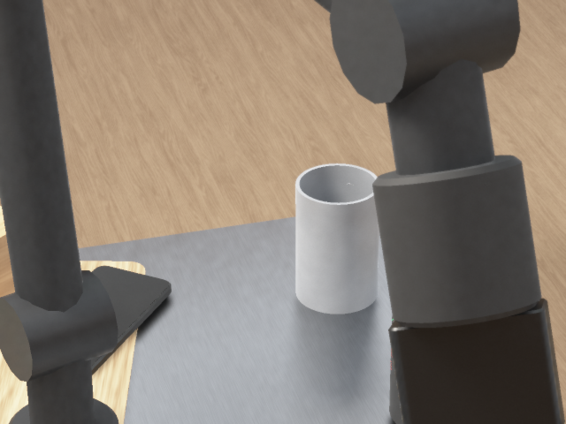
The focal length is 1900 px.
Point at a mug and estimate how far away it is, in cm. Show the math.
Position in the image: (336, 238)
Endpoints: (337, 163), (337, 314)
Size in pixels = 314 - 163 = 151 px
Actual size ≈ 12.6 cm
Distance = focal length * actual size / size in pixels = 1900 * 12.6 / 151 = 158.5 cm
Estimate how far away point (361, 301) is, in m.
1.598
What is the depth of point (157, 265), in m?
1.666
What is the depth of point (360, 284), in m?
1.589
